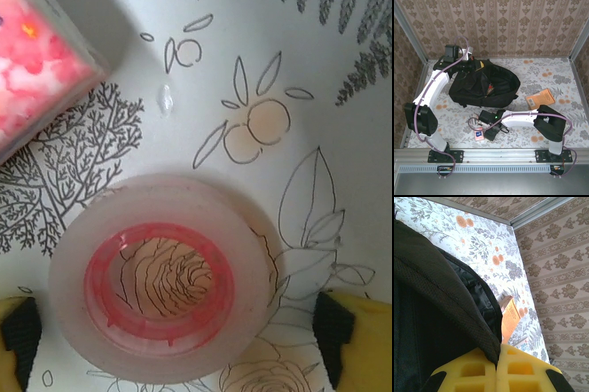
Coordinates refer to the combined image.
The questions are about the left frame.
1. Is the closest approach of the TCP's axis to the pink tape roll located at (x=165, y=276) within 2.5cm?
Yes
